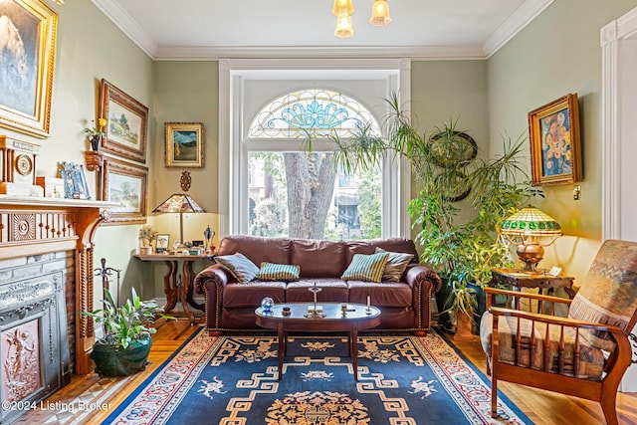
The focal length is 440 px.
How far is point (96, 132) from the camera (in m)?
3.70
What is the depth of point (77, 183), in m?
3.37
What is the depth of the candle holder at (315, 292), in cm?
331.7
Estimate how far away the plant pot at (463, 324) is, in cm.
411.7
